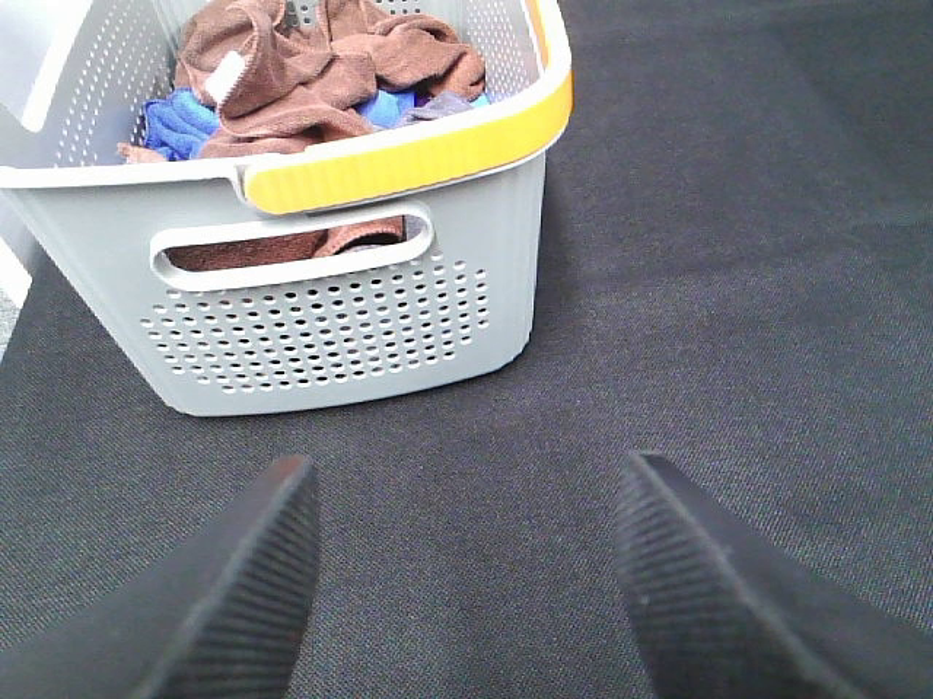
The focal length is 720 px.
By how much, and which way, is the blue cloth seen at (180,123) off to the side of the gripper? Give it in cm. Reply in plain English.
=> The left-right offset of the blue cloth seen at (180,123) with respect to the end effector is 18.2 centimeters to the left.
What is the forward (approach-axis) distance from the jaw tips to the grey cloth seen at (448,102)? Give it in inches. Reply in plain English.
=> Along the tool axis, the grey cloth seen at (448,102) sits beyond the tool tip by 17.2 inches.
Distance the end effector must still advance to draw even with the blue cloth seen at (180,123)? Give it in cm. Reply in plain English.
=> The approach depth from the fingertips to the blue cloth seen at (180,123) is about 39.7 centimeters.
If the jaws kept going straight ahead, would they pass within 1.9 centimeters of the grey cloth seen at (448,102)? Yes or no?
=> No.
